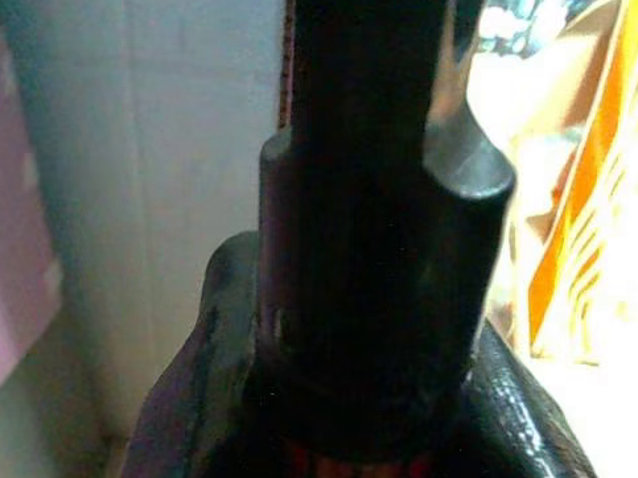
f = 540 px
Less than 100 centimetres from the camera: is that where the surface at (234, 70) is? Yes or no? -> yes
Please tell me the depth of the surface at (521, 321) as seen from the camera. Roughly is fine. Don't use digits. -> one hundred sixteen centimetres
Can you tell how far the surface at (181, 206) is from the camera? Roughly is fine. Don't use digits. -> sixty-nine centimetres
